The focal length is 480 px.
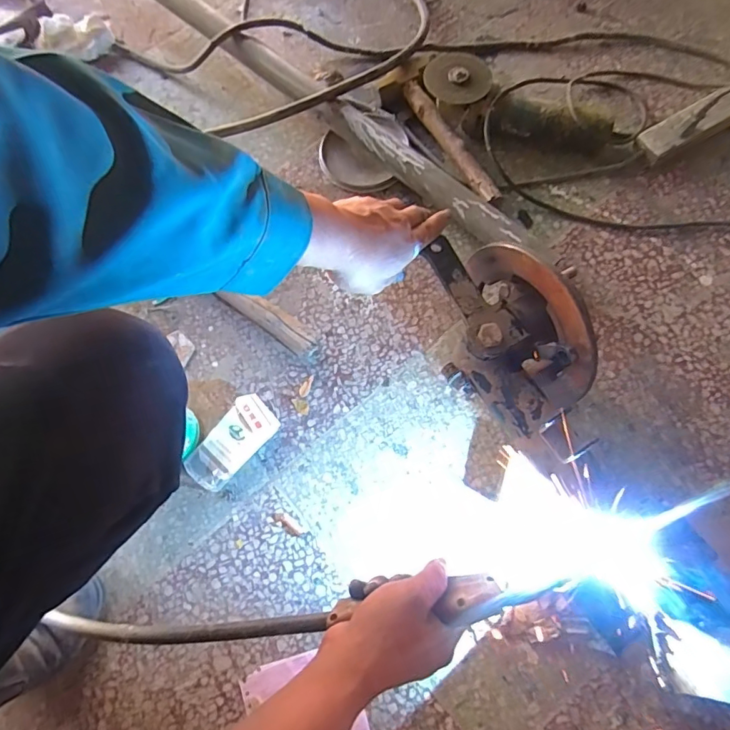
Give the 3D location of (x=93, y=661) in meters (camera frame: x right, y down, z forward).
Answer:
(-0.317, 0.346, 0.563)

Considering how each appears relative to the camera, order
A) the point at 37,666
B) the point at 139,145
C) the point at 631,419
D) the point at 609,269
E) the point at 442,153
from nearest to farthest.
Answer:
the point at 139,145 < the point at 37,666 < the point at 631,419 < the point at 609,269 < the point at 442,153

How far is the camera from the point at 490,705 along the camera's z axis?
531 mm

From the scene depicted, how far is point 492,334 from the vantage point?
0.505m

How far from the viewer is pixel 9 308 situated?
25.4 cm

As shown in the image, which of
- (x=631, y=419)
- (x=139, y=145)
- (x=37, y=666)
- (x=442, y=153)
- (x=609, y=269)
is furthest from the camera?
(x=442, y=153)

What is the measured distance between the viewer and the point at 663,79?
834 mm

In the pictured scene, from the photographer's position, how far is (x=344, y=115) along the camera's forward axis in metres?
0.758

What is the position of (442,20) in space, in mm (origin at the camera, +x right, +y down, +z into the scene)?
(146, -649, 908)

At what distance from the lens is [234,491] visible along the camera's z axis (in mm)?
626

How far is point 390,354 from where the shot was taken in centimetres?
68.0

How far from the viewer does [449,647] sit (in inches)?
16.38

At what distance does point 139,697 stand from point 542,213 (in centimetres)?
83.9

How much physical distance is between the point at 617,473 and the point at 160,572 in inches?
22.95

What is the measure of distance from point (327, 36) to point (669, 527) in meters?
0.971

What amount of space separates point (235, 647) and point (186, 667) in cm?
5.9

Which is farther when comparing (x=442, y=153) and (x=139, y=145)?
(x=442, y=153)

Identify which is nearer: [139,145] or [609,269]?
[139,145]

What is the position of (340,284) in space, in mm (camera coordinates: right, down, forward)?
(-24, -78, 465)

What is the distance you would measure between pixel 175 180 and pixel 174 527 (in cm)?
48.2

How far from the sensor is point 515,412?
20.02 inches

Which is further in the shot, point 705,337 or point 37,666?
point 705,337

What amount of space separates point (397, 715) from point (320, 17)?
3.710 ft
